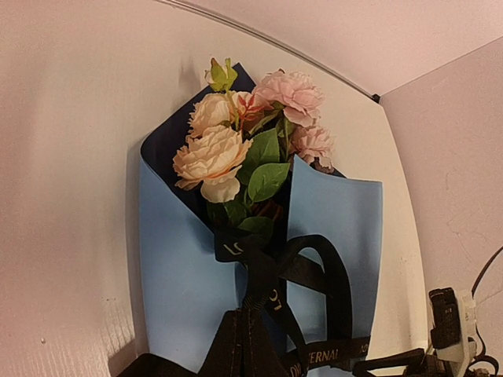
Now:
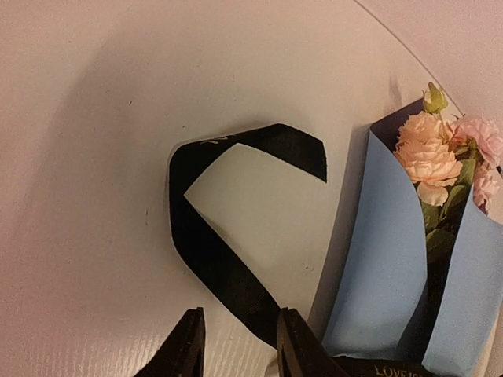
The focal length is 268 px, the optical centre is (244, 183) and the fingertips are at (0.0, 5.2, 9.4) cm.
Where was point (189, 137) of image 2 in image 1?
out of view
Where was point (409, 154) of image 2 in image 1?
[181, 158]
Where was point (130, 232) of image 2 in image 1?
out of view
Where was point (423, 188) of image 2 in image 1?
[207, 186]
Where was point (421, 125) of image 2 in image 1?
[201, 114]
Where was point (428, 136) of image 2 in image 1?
[206, 125]
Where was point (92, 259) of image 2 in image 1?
out of view
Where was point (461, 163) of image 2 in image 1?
[251, 142]
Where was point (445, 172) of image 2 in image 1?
[225, 163]
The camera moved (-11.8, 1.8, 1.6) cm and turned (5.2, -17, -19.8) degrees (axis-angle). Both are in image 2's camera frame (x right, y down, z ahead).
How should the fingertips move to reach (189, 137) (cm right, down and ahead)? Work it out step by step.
In image 1: out of view, so can't triangulate
Depth by eye ≈ 15.6 cm
Right of the camera ≈ -3.3 cm
Down from the camera ≈ -2.8 cm
Offset = (right, down, depth) − fingertips = (-3.3, -2.8, 15.6) − (0.0, 5.2, 9.4) = (-3.3, -8.0, 6.2) cm
If I closed now, would that point be between the fingertips? no
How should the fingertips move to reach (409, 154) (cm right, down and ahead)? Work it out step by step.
In image 1: (181, 158)
Lens distortion: too large to triangulate
Depth by eye ≈ 19.2 cm
Right of the camera ≈ 13.6 cm
Down from the camera ≈ -2.4 cm
Offset = (right, down, depth) − fingertips = (13.6, -2.4, 19.2) − (0.0, 5.2, 9.4) = (13.6, -7.6, 9.8) cm
If I closed now, would that point be between the fingertips? no
